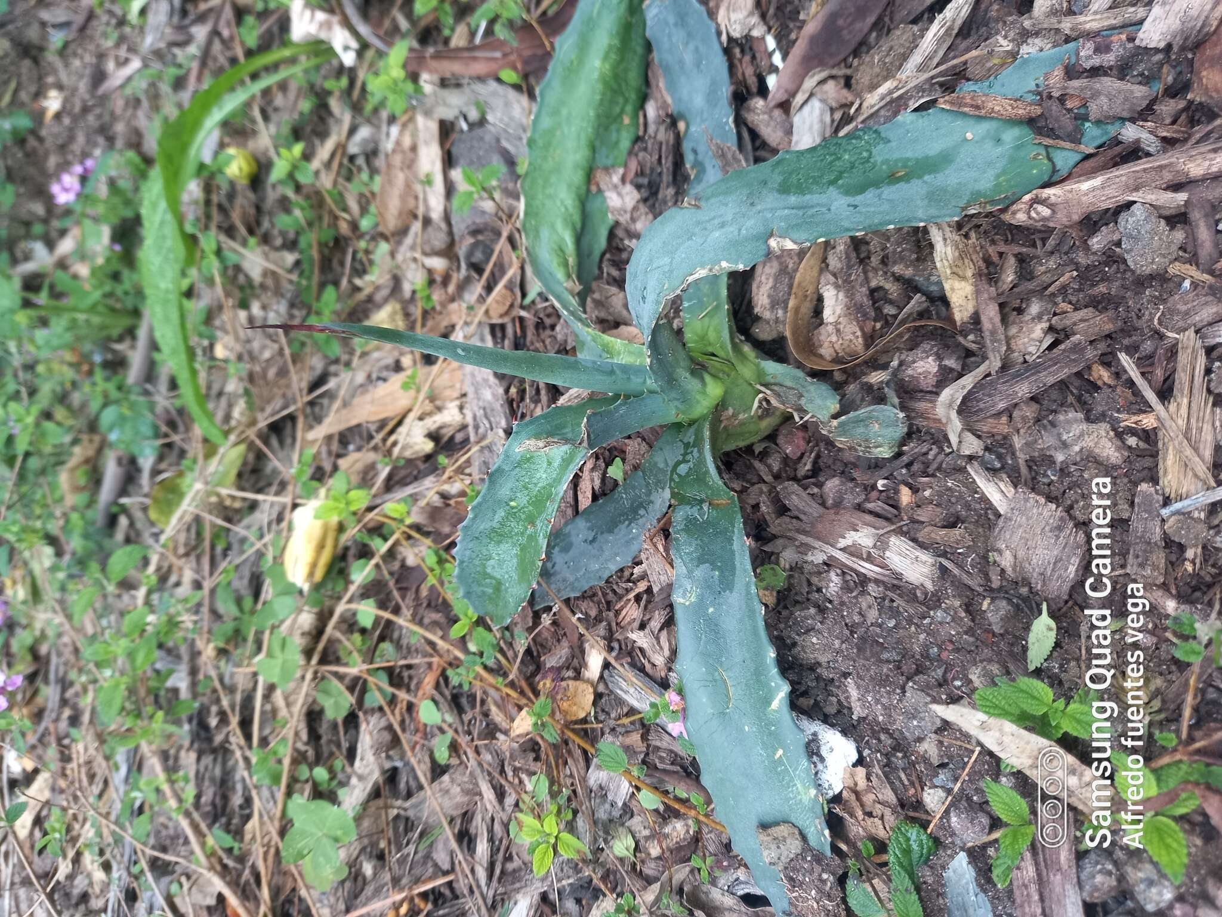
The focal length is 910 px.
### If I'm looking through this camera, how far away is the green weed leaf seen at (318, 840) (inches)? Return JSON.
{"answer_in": 16.0}

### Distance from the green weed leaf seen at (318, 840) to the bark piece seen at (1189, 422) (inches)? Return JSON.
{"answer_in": 15.1}

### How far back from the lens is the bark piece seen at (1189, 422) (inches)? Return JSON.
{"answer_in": 12.1}

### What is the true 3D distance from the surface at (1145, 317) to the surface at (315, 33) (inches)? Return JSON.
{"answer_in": 17.5}

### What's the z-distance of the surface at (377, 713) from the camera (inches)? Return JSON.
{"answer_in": 17.0}

